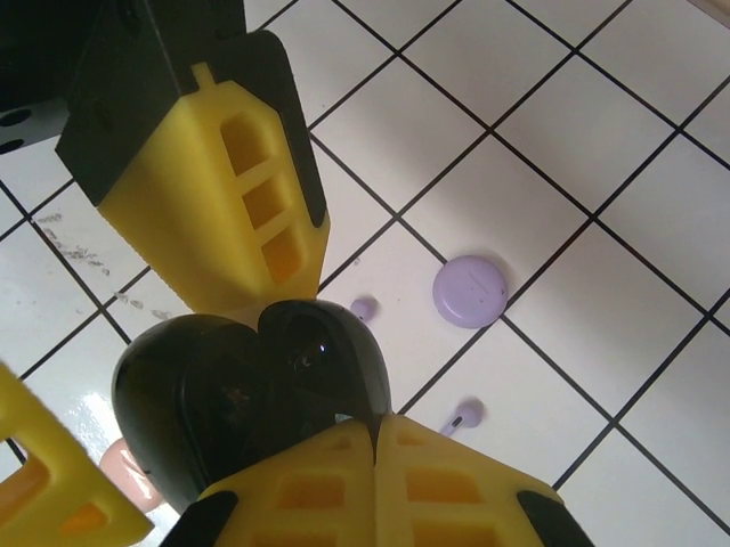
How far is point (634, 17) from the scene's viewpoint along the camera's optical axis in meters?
0.36

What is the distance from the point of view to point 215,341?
2.95 inches

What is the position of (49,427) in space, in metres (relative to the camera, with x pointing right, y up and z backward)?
(-0.043, -0.020, -0.061)

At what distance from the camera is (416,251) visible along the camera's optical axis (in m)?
0.32

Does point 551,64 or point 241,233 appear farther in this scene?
point 551,64

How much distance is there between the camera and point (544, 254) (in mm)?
318

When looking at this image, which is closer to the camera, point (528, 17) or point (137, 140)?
point (137, 140)

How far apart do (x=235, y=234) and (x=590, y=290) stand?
291 millimetres

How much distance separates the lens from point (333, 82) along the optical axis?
35.8 centimetres

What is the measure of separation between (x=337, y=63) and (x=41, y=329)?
0.30 m

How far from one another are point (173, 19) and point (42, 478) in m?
0.07

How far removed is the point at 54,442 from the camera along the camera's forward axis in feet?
0.20

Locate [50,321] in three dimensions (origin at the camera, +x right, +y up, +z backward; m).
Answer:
(-0.226, -0.032, -0.321)

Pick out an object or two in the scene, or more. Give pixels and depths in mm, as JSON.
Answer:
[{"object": "open black case", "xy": [229, 399], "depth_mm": 77}, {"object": "lilac case", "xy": [470, 290], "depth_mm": 294}]

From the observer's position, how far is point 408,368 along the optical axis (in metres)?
0.30

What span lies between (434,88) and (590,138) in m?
0.12

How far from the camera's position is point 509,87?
13.80 inches

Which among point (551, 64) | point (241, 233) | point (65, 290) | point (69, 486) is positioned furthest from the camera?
point (551, 64)
